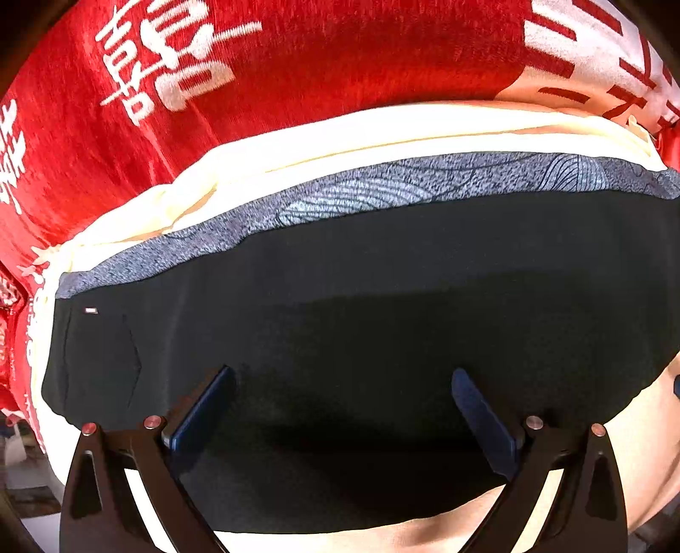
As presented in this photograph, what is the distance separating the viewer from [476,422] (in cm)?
8.5

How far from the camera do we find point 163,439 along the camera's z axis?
0.205 feet

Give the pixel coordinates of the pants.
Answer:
[361, 340]

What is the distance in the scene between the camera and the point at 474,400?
0.089 meters

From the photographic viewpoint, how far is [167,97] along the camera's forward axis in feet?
0.354

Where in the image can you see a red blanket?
(297, 72)

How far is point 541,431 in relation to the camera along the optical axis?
6.0cm

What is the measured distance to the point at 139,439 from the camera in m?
0.056

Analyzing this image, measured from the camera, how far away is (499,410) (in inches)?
2.94
